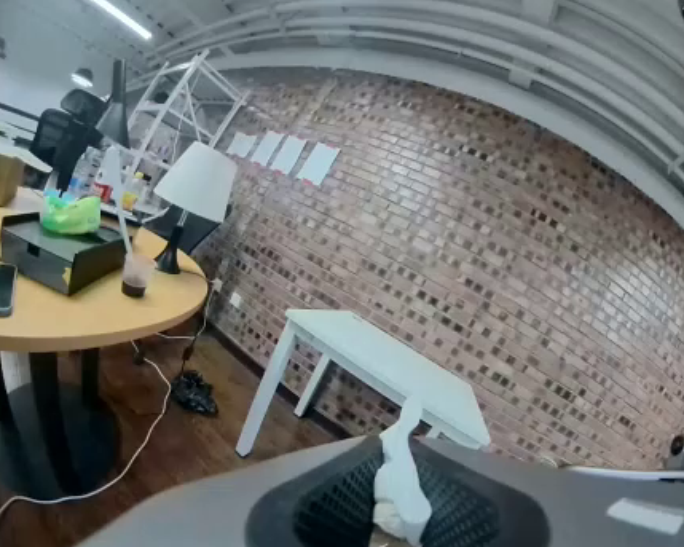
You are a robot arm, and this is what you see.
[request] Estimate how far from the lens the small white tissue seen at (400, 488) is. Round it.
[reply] About 7 centimetres from the camera.
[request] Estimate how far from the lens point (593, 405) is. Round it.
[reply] About 75 centimetres from the camera.
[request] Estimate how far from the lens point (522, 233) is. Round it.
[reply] About 109 centimetres from the camera.
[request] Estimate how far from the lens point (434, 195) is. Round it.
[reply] About 132 centimetres from the camera.
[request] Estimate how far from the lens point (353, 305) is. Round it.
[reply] About 139 centimetres from the camera.
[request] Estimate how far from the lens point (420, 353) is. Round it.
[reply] About 120 centimetres from the camera.
